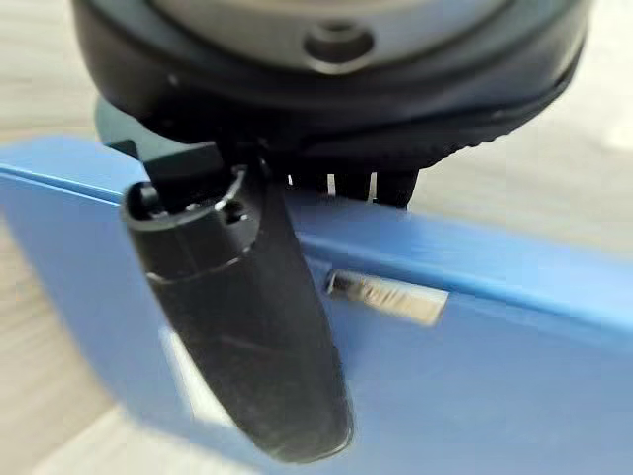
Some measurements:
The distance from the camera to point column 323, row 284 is 0.09 m.
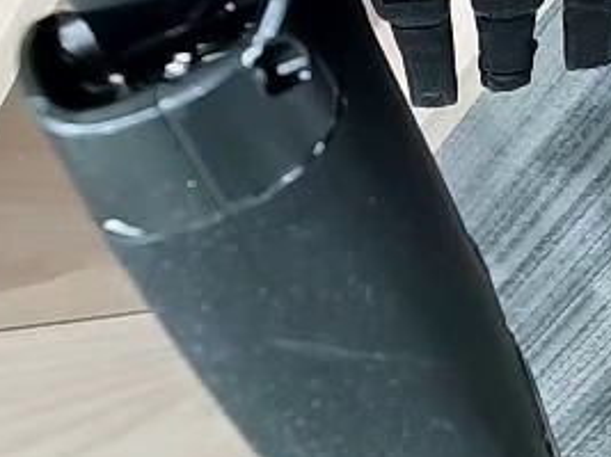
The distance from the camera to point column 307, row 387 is 0.08 m.
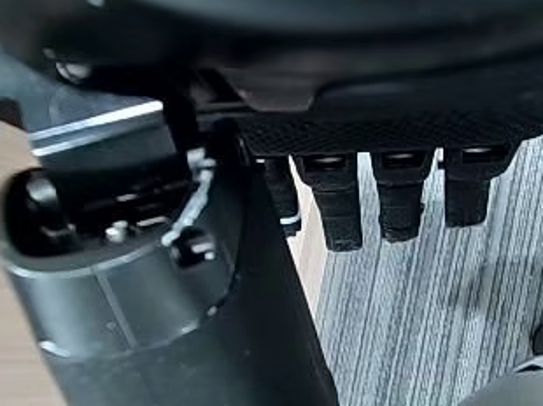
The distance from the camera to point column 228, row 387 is 0.07 m.
